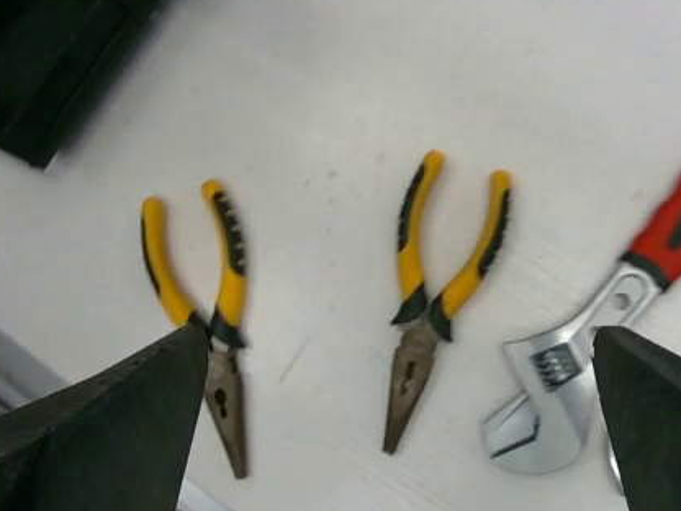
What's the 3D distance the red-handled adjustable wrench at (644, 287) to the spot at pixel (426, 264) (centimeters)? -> 11.4 cm
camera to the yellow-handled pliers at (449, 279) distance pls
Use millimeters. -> 348 mm
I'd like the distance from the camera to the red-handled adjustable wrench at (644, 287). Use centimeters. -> 31.6 cm
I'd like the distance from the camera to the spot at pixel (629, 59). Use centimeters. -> 34.1 cm
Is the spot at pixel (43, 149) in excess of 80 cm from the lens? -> No
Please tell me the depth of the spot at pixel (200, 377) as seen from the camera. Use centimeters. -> 14.6 cm
